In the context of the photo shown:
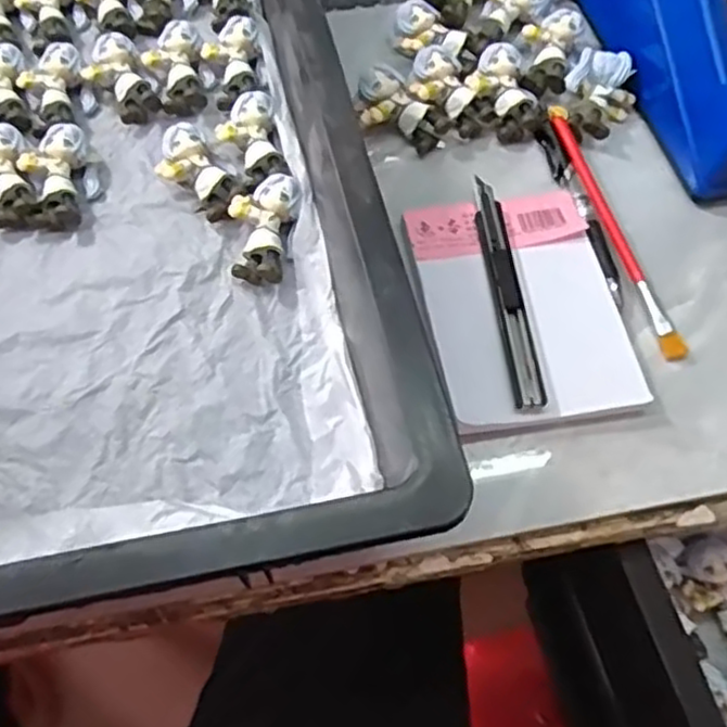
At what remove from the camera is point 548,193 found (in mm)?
432

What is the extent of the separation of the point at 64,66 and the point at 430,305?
0.28 metres

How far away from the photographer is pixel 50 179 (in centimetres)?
41.3

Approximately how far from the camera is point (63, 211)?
412 mm

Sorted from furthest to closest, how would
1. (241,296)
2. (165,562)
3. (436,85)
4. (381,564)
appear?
(436,85) > (241,296) > (381,564) > (165,562)

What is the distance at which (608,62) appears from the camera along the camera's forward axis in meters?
0.46

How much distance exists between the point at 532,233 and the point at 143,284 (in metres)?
0.21

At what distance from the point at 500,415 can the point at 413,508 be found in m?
0.12

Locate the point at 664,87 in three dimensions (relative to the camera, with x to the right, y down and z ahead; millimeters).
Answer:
(182, -168, 460)

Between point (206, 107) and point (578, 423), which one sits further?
point (206, 107)

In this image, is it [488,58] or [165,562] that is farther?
[488,58]

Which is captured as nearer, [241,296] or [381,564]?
[381,564]

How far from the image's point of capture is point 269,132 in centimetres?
42.7

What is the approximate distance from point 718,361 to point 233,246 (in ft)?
0.86

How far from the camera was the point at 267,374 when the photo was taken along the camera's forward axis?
37.8 centimetres

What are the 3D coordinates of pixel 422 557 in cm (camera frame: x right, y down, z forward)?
(2.7, 9.0, 35.9)

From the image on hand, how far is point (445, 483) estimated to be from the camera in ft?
0.89

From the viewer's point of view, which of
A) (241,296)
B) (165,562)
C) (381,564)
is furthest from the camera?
(241,296)

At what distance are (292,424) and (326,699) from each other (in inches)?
7.94

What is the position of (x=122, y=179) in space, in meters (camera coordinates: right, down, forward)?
(-0.146, -0.111, 0.439)

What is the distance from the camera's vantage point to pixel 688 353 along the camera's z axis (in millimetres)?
402

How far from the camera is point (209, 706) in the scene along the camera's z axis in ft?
1.65

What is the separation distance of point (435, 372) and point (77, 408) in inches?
7.10
